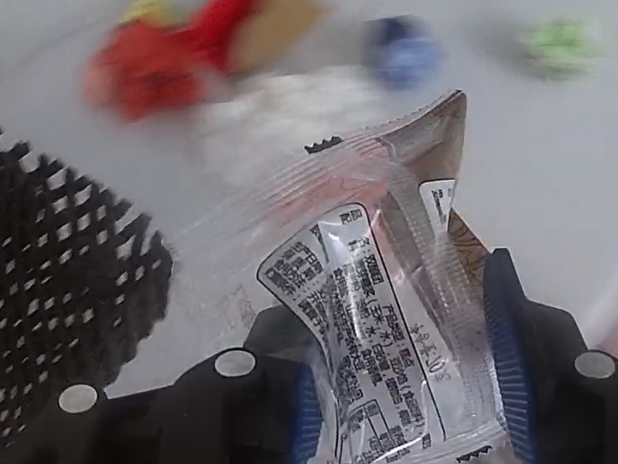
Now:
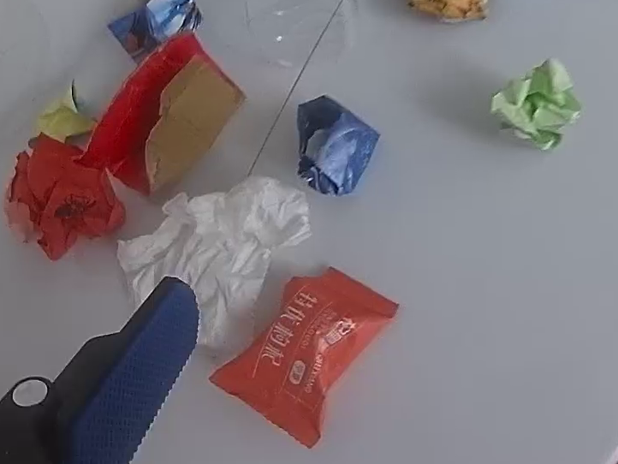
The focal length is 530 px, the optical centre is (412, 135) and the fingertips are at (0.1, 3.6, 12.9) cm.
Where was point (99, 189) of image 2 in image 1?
[185, 67]
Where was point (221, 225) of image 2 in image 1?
[297, 98]
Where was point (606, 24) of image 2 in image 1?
out of view
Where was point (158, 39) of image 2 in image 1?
out of view
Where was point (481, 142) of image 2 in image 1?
[517, 73]
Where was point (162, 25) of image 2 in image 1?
out of view
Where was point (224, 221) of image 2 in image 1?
[301, 95]
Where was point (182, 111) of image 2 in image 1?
[278, 9]
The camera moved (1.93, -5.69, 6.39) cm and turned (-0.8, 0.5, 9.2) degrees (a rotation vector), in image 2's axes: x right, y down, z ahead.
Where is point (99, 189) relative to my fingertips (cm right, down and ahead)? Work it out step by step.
Same point in image 1: (185, 67)
Lens distortion: too large to triangulate
Depth by eye ≈ 27.1 cm
Right of the camera ≈ -18.4 cm
Down from the camera ≈ 3.2 cm
From the fingertips = (right, down, depth) − fingertips = (-18.4, 3.2, 27.1) − (0.1, 3.6, 12.9) = (-18.5, -0.4, 14.2) cm
Between the fingers? no
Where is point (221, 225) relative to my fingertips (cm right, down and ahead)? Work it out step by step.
Same point in image 1: (297, 98)
Lens distortion: small
With the camera's turn undone = (297, 98) rotated by (0.8, -0.5, -9.2) degrees = (287, 110)
Disparity in y = 110 − 225 = -115 px
Pixels from centre = 110 − 135 = -25 px
Depth = (focal length × move down − pixels from centre × move ahead) ÷ disparity = (530 × (-5.69) − (-25) × 6.39) ÷ (-115) = (-3015.7 − (-159.75)) ÷ (-115) = -2855.95 ÷ (-115) = 24.8 cm
Right of the camera ≈ -9.5 cm
Down from the camera ≈ 4.5 cm
From the fingertips = (right, down, depth) − fingertips = (-9.5, 4.5, 24.8) − (0.1, 3.6, 12.9) = (-9.6, 0.9, 11.9) cm
Between the fingers? no
